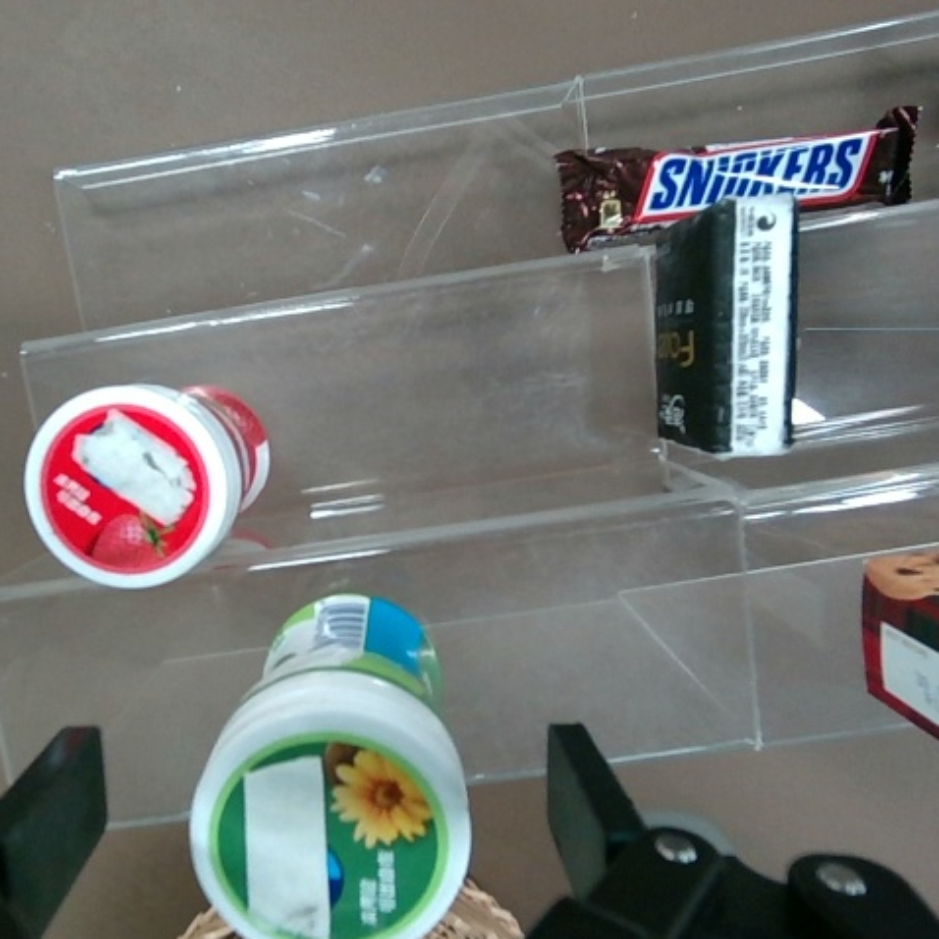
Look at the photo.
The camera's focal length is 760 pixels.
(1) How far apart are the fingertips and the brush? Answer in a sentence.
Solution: I don't see a brush.
(2) To point the jaws dead-on at the green gum located at (332,826), how much should they move horizontally and vertically in the tool frame? Answer in a sentence.
Solution: For the TCP to aim directly at the green gum located at (332,826), the required in-plane correction is 0.2 centimeters right and 1.1 centimeters down.
